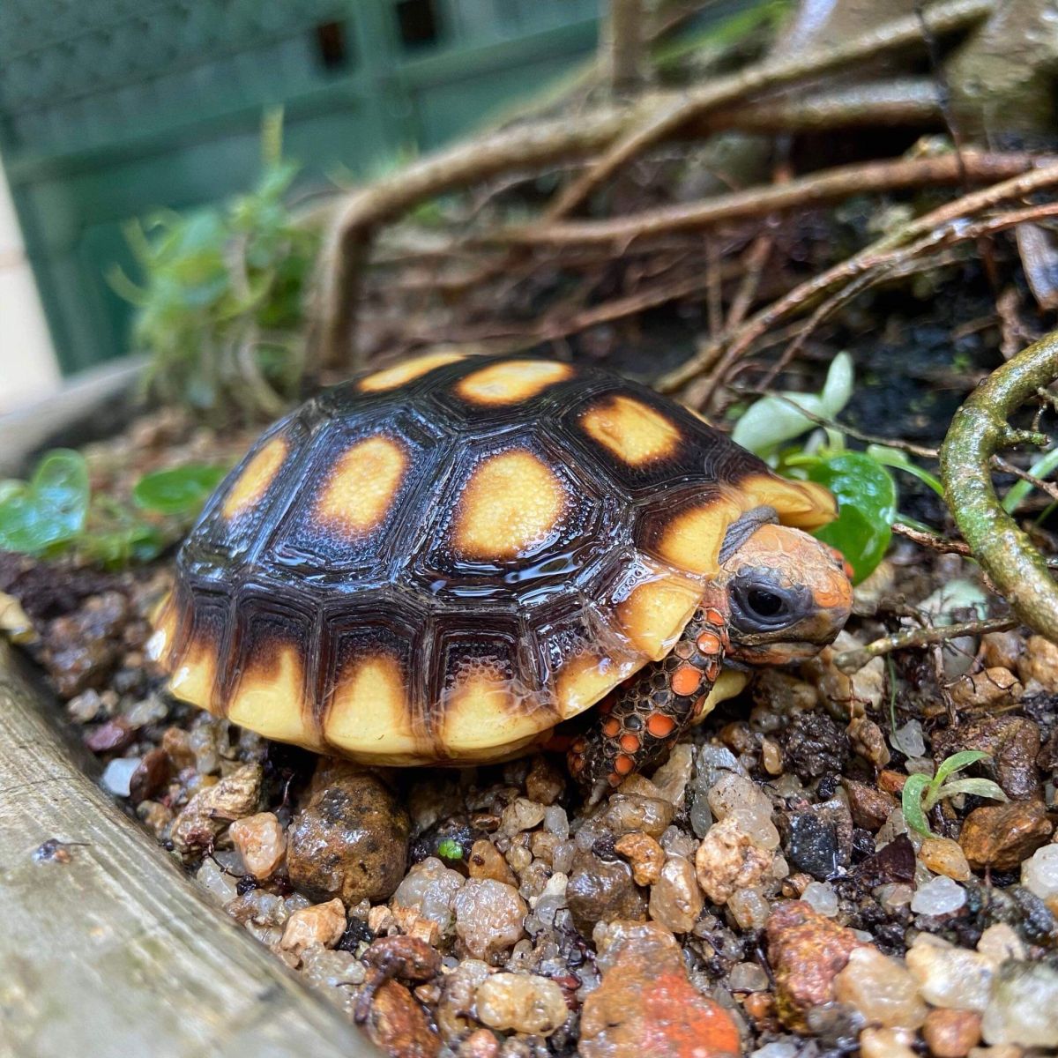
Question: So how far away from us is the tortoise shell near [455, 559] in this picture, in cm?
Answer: 10.2

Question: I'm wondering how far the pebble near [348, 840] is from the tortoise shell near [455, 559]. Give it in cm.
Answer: 2.7

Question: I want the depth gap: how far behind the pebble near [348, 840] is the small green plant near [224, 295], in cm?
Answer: 11.0

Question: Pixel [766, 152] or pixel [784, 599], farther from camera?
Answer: pixel [766, 152]

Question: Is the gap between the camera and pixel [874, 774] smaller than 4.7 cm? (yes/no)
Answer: No

